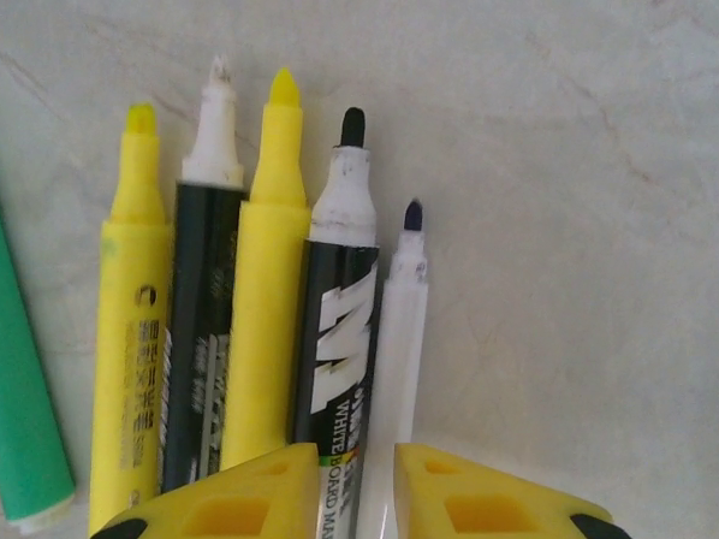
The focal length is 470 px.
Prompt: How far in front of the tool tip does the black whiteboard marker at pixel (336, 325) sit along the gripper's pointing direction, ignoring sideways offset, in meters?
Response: The black whiteboard marker at pixel (336, 325) is 0.011m ahead.

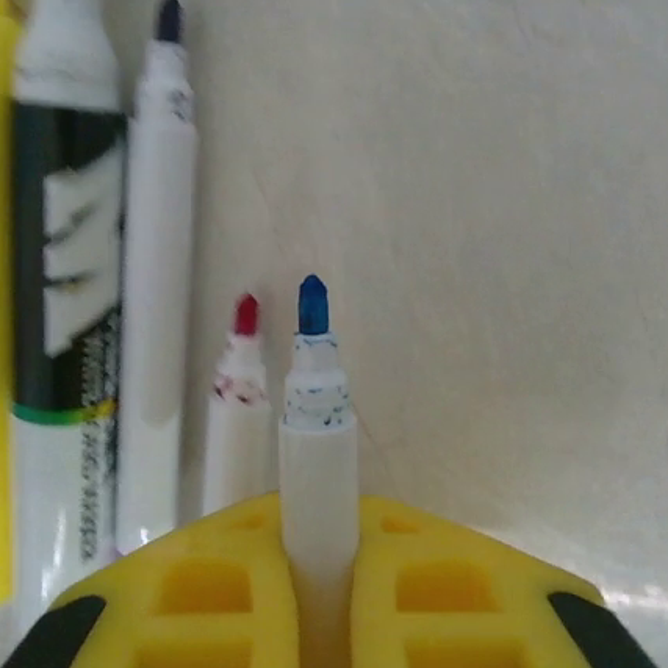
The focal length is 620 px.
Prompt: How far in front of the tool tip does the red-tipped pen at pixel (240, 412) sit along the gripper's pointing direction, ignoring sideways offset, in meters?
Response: The red-tipped pen at pixel (240, 412) is 0.007m ahead.

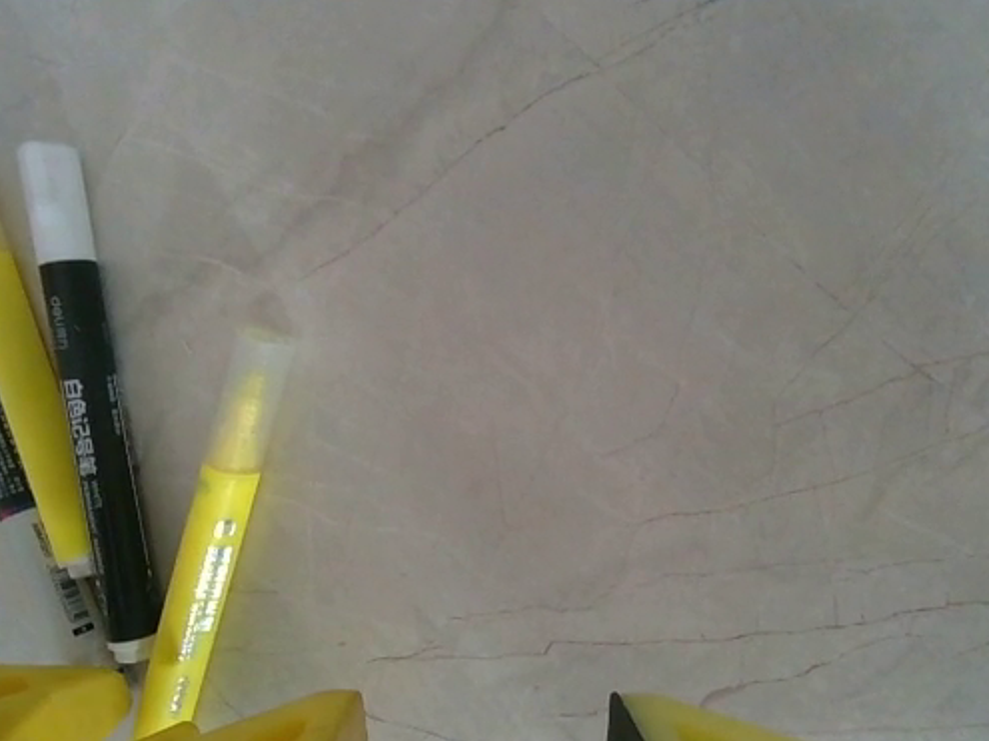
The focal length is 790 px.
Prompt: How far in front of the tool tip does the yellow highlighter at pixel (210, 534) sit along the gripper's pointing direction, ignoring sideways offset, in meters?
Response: The yellow highlighter at pixel (210, 534) is 0.102m ahead.

